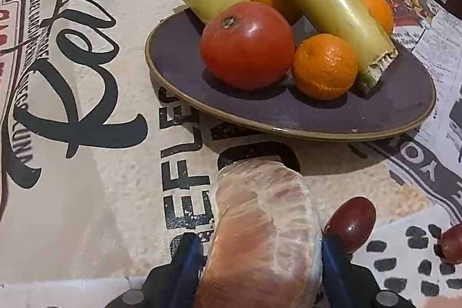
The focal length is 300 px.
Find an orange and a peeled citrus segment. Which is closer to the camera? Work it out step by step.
Orange: at (324, 70), depth ≈ 14.4 cm
Peeled citrus segment: at (260, 282), depth ≈ 9.5 cm
Comparison: 9.5 < 14.4
Closer: peeled citrus segment
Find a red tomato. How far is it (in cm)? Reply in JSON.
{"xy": [246, 45], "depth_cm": 13.4}
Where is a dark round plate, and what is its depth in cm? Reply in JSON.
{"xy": [400, 102], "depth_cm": 16.7}
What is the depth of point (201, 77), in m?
0.16
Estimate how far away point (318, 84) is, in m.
0.15
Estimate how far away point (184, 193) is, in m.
0.13
